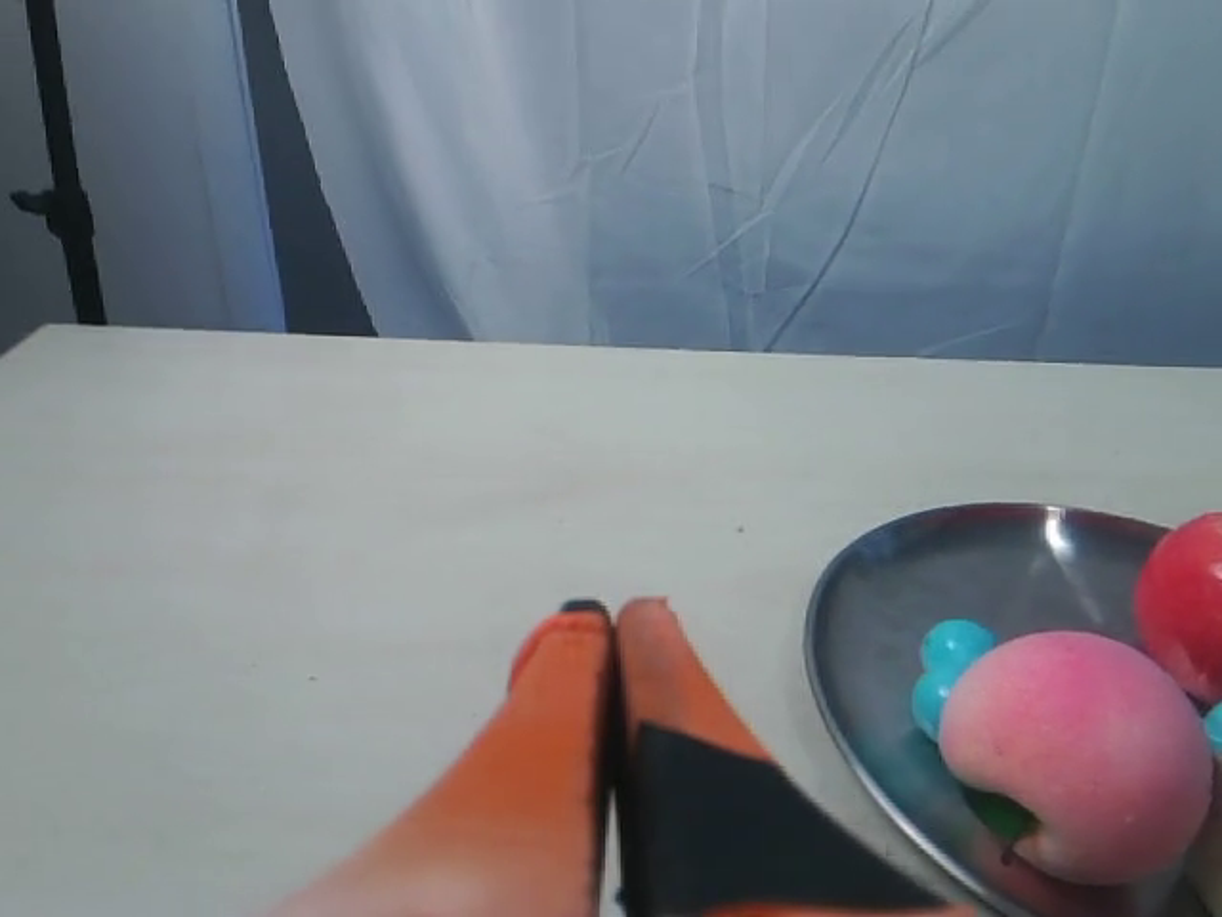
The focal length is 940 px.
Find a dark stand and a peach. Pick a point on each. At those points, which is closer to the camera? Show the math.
Dark stand: at (56, 170), depth ≈ 58.6 cm
Peach: at (1074, 753), depth ≈ 27.7 cm
Comparison: 27.7 < 58.6
Closer to the camera: peach
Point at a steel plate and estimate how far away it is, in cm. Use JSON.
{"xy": [858, 593], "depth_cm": 41.3}
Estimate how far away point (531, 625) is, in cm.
40.9
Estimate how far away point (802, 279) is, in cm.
82.1
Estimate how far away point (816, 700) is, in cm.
35.4
